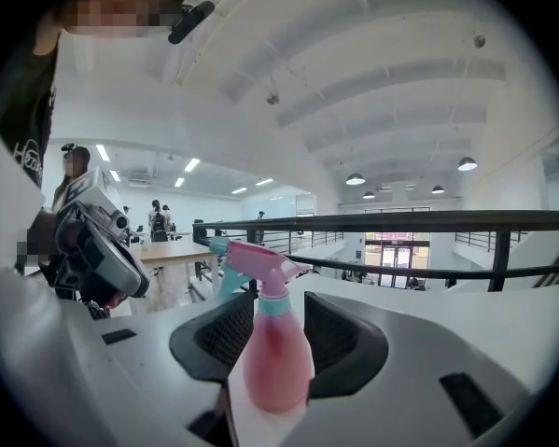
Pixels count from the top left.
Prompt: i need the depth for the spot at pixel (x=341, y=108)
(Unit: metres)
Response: about 2.90 metres

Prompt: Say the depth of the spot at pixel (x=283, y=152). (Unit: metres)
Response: about 3.86 metres

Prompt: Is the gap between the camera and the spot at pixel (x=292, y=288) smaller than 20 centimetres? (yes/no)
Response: no

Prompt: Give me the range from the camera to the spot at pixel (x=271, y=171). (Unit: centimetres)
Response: about 359 centimetres

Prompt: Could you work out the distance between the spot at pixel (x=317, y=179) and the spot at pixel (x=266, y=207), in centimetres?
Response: about 285 centimetres

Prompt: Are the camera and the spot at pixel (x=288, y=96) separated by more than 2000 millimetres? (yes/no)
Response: yes

